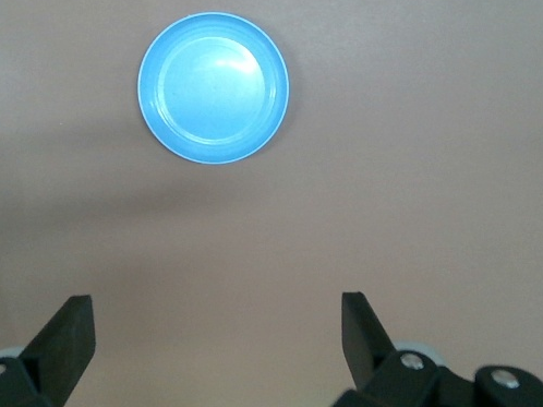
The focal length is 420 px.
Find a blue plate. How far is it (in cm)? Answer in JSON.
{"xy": [213, 74], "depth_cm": 56.7}
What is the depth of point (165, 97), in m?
0.571
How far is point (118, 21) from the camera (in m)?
0.555
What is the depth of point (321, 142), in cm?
59.0
